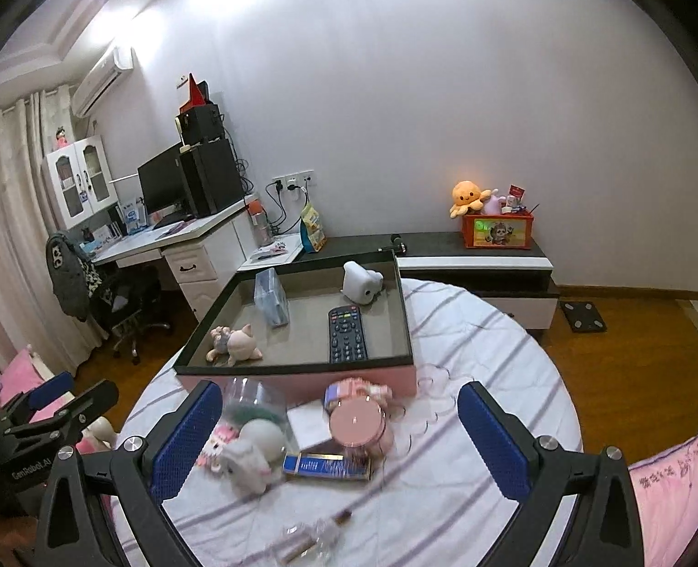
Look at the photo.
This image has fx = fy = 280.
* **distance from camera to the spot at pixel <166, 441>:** 6 centimeters
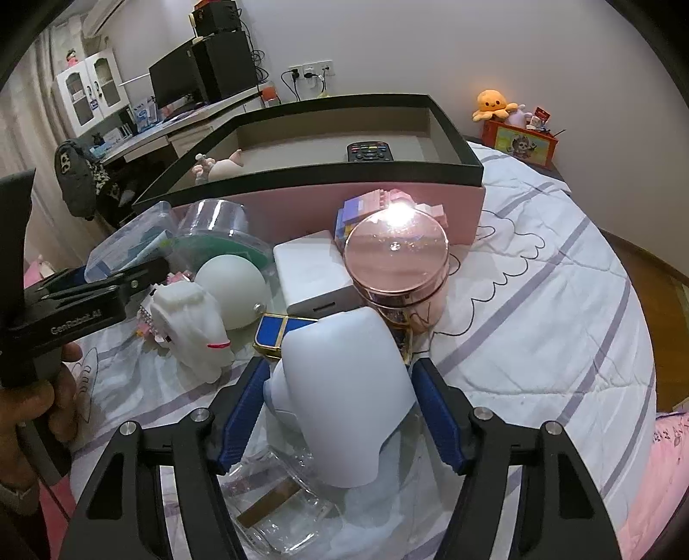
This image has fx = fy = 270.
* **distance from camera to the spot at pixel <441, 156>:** 22 centimeters
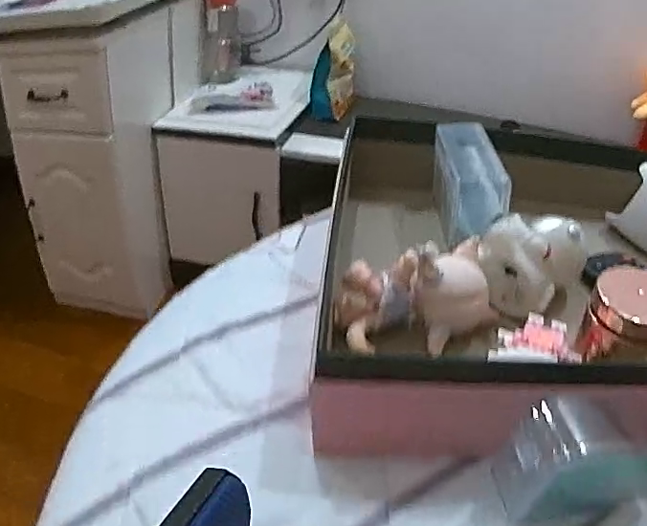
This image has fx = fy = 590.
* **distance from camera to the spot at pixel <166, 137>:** 123 centimeters
